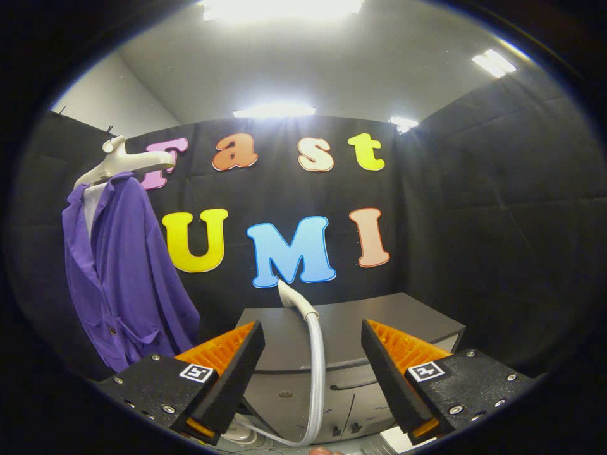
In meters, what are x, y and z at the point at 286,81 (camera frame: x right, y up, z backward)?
(-0.271, 2.336, -2.173)

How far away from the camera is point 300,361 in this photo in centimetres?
29.9

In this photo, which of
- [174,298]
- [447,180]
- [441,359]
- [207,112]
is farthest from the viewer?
[207,112]

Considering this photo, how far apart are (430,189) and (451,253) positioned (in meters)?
0.348

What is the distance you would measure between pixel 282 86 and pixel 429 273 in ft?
10.166

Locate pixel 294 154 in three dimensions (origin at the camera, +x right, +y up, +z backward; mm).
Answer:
(-45, 418, -977)

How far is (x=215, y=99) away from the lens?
239.3cm

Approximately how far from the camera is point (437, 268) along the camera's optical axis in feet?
2.479

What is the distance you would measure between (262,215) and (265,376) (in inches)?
29.17

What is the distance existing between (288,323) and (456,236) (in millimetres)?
743

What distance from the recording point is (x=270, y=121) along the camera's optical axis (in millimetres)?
1019

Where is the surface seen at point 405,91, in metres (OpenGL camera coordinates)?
(1.475, 2.367, -2.146)

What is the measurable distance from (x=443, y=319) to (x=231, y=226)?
2.851 feet

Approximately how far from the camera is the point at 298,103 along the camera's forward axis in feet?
9.028

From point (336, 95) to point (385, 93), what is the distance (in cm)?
74.6

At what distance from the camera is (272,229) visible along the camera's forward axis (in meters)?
0.892

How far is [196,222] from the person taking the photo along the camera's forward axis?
85.7 centimetres

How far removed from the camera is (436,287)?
2.443 ft

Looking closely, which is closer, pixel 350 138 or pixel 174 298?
pixel 174 298

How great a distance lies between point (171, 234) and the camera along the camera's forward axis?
817 mm

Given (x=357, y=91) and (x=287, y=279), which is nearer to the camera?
(x=287, y=279)

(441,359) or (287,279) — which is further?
(287,279)

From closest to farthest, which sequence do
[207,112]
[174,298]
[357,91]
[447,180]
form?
[174,298], [447,180], [357,91], [207,112]
